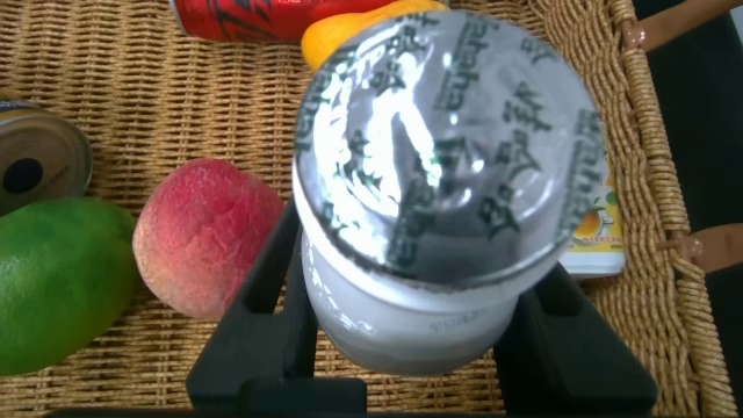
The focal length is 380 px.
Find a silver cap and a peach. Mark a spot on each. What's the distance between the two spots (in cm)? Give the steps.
Silver cap: at (441, 174), depth ≈ 6.0 cm
Peach: at (204, 237), depth ≈ 13.8 cm
Difference across the image ≈ 7.3 cm
Depth difference = 13.8 - 6.0 = 7.8 cm
Distance = √(difference across the image² + depth difference²) = √(7.3² + 7.8²) = 10.7 cm
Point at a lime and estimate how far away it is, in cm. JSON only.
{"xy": [58, 279], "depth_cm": 14.3}
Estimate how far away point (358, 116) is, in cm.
6.5
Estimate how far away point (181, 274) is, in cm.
13.9
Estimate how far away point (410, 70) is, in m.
0.07
